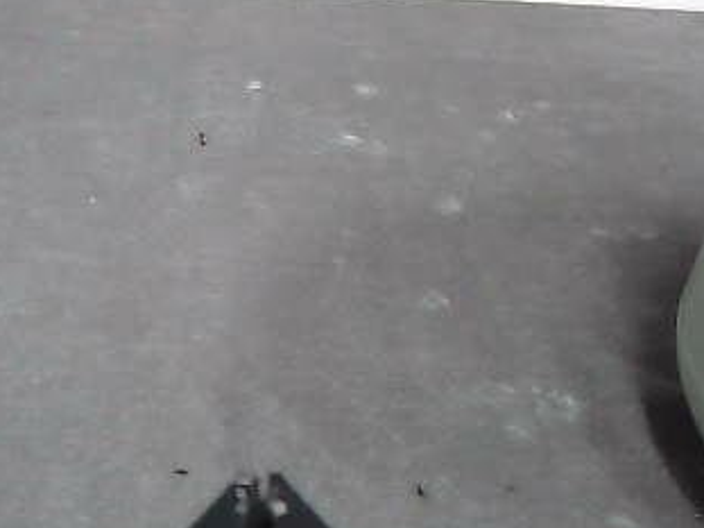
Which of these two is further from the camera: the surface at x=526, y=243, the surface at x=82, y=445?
Given the surface at x=526, y=243 and the surface at x=82, y=445, the farther one from the lens is the surface at x=526, y=243.
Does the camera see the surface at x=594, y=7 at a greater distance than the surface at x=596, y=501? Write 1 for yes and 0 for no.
1
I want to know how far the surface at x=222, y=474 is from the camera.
From where the picture was taken, the surface at x=222, y=474 is about 30.2 cm away.
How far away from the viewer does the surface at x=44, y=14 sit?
The photo places the surface at x=44, y=14 at a depth of 64.6 cm.
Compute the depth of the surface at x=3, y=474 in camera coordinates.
From the viewpoint of this photo, the surface at x=3, y=474 is 29.0 cm away.
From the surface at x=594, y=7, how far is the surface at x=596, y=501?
The segment joining the surface at x=594, y=7 and the surface at x=596, y=501 has a length of 54.4 cm.
